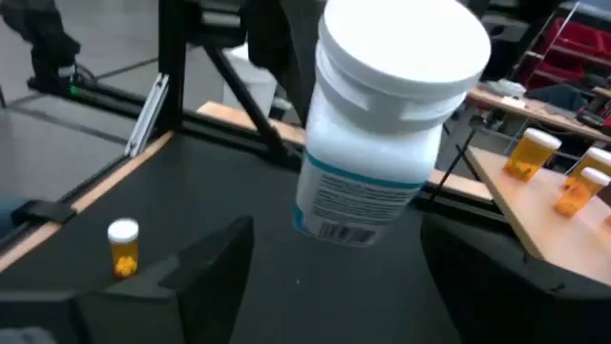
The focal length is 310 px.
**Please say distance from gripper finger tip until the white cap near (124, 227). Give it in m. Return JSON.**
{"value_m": 0.278}

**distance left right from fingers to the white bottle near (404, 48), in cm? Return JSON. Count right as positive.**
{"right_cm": 1.1}

